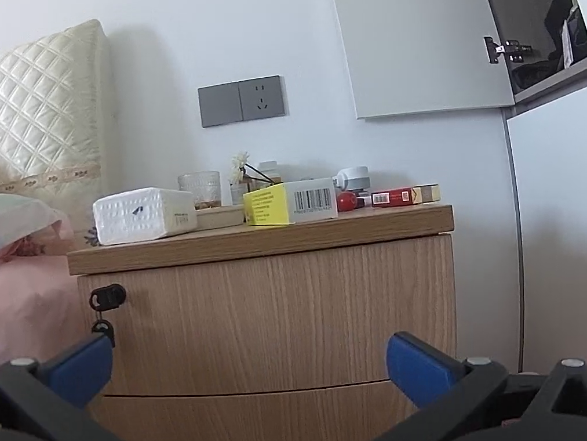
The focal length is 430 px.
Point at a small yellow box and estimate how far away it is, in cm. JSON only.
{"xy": [292, 202], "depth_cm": 40.8}
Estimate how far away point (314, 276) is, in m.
0.419
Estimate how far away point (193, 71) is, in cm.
88.0
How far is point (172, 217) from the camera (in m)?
0.506
